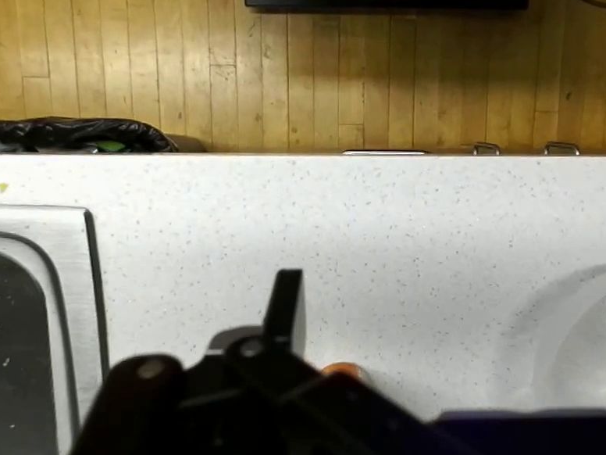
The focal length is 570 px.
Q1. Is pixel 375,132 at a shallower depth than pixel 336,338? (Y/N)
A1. N

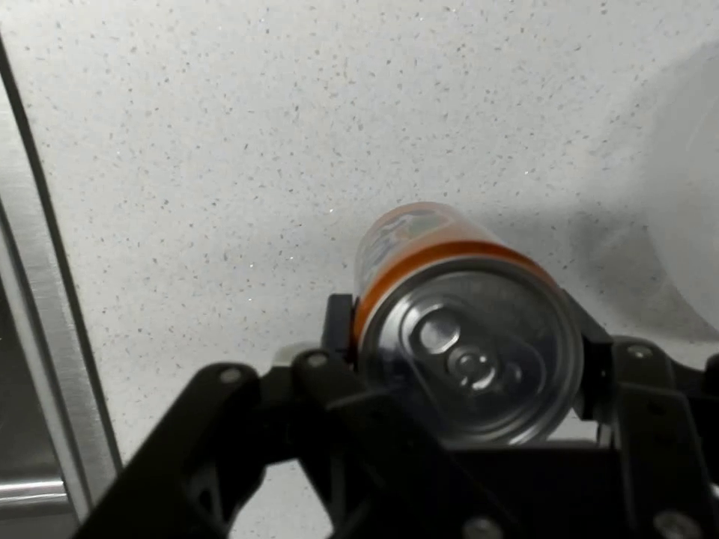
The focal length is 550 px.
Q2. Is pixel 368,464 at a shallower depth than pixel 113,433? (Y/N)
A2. Y

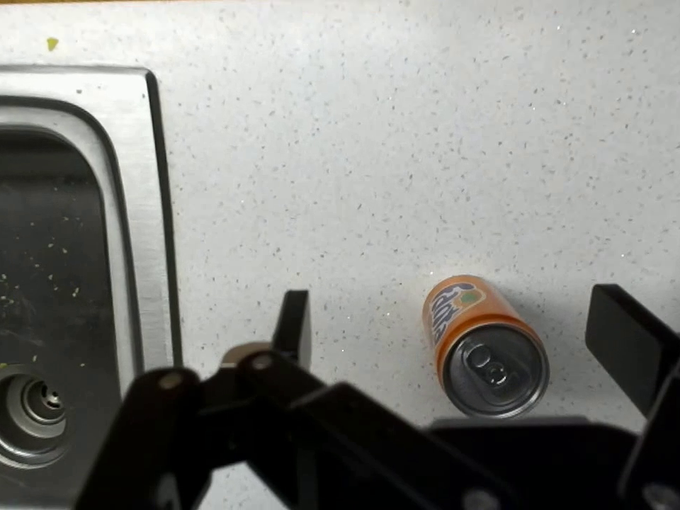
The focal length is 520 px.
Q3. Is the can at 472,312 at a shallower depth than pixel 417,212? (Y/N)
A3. Y

